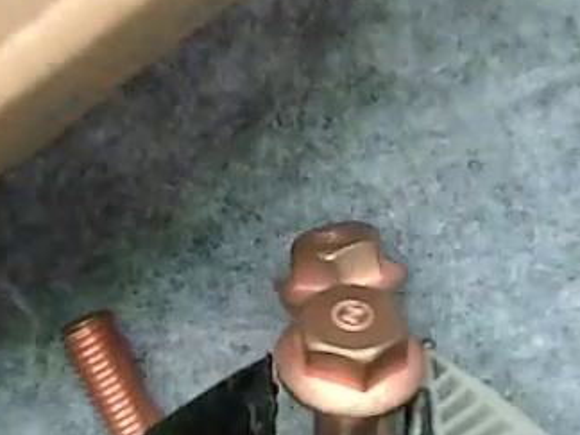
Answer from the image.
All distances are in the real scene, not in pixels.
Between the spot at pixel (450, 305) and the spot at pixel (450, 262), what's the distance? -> Around 8 millimeters
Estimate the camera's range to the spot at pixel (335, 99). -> Around 132 millimeters
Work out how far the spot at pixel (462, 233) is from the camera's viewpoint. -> Around 135 millimeters
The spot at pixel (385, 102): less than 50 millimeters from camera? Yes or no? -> No
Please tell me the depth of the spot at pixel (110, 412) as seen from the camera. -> Around 139 millimeters
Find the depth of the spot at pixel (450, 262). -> Around 136 millimeters
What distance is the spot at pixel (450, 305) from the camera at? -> Around 138 millimeters
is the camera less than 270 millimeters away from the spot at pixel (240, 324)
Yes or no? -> Yes
